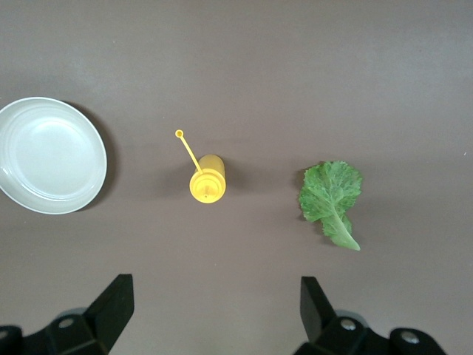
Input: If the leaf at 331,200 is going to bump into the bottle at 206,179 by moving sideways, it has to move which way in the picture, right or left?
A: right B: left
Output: B
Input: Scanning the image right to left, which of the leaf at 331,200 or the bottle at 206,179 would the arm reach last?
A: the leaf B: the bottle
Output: B
